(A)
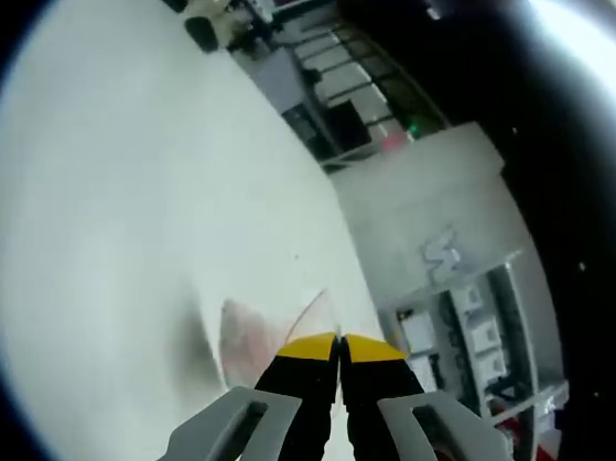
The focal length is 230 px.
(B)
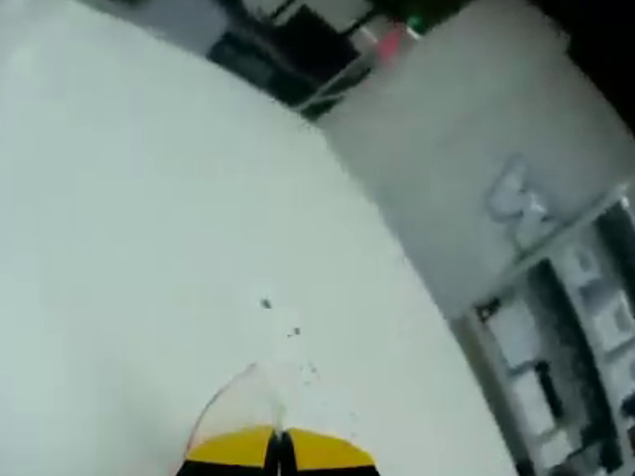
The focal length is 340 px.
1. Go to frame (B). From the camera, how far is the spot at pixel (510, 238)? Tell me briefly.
Maybe 214 centimeters.
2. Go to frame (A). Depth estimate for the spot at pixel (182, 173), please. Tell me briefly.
Estimated at 22 centimeters.
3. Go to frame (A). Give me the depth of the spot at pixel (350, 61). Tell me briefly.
Depth: 364 centimeters.
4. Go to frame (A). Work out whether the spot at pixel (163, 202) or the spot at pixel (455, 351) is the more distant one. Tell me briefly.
Looks like the spot at pixel (455, 351).
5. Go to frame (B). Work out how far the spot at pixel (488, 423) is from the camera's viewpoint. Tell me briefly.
About 61 centimeters from the camera.
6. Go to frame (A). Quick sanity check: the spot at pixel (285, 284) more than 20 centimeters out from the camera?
Yes.
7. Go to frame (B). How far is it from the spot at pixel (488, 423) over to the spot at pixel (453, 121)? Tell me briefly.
Somewhere around 207 centimeters.
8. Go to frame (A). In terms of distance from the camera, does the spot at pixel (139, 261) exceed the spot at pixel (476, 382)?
No.
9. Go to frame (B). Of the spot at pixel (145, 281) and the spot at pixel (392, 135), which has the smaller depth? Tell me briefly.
the spot at pixel (145, 281)
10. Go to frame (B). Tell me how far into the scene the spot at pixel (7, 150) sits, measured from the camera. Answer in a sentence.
The camera is 14 centimeters from the spot at pixel (7, 150).
